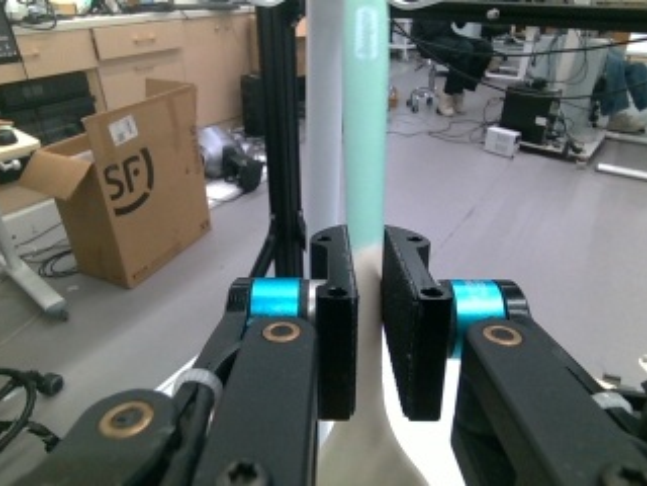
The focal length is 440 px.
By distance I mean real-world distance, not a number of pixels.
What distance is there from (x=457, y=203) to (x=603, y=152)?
1531 mm

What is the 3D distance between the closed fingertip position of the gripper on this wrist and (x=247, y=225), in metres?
2.058

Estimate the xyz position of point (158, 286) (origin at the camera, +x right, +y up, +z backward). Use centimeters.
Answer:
(-64.3, -17.0, -171.0)

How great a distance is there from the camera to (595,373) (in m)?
1.371

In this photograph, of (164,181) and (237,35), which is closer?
(164,181)

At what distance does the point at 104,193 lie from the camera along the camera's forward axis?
148.5cm

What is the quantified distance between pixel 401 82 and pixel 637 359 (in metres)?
3.530

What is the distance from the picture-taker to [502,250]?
1.997 metres

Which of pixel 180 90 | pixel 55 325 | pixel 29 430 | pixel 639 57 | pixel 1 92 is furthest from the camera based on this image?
pixel 639 57

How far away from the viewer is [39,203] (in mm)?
2313

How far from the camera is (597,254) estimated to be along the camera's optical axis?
6.447 feet

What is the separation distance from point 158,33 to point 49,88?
702mm

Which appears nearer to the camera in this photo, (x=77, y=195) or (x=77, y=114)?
(x=77, y=195)

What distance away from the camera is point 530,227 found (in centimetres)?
218.1

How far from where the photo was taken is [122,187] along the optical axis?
1550 mm

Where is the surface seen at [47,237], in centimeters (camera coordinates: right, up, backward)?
(-128.3, 2.4, -203.0)

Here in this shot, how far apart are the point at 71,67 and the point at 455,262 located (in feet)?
6.857

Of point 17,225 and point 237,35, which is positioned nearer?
point 17,225

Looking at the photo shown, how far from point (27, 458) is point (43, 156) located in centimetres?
94.3

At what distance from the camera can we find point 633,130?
3489 millimetres

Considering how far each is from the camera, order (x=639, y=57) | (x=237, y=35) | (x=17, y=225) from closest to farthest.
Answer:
(x=17, y=225) → (x=639, y=57) → (x=237, y=35)

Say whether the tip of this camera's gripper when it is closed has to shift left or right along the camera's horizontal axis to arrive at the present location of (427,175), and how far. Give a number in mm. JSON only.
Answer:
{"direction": "right", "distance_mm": 641}

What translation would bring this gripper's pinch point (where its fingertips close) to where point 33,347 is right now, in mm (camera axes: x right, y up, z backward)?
(-957, -333, -1309)

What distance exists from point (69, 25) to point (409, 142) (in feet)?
7.256

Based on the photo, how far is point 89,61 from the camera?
7.378 ft

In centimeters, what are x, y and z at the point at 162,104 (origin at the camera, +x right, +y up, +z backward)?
(-59.6, 51.4, -162.3)

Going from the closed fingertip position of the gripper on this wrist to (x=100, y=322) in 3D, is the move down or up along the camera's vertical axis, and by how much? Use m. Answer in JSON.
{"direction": "down", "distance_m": 0.273}
